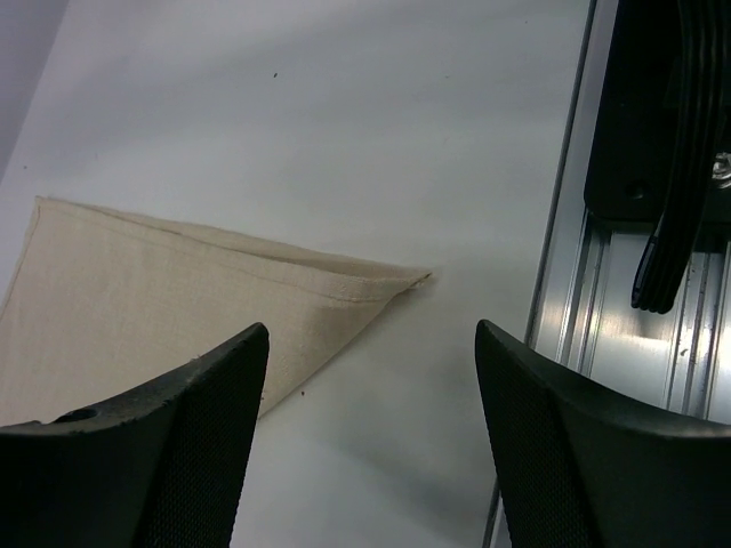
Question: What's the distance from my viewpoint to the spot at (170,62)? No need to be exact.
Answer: 375 mm

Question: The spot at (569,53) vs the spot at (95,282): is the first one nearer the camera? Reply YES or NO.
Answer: YES

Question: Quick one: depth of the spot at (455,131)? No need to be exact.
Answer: 191 mm

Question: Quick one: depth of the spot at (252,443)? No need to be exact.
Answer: 212 mm

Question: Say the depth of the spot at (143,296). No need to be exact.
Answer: 301 mm

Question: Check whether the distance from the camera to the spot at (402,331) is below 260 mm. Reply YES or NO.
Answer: YES

